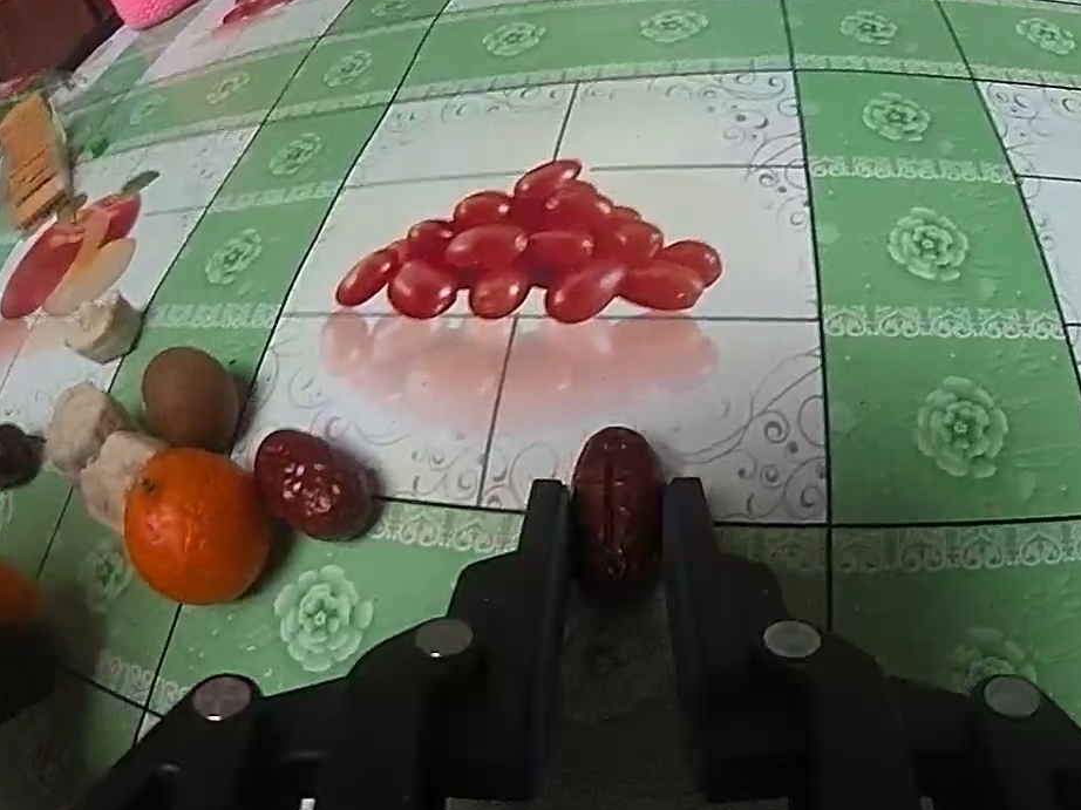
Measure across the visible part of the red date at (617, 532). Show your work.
Real span ≈ 3.2 cm
Opposite edges: (617, 427), (617, 603)
Span in pixels = 603 - 427 = 176 px
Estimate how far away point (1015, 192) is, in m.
0.164
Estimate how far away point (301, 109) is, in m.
0.246
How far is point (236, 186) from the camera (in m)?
0.223
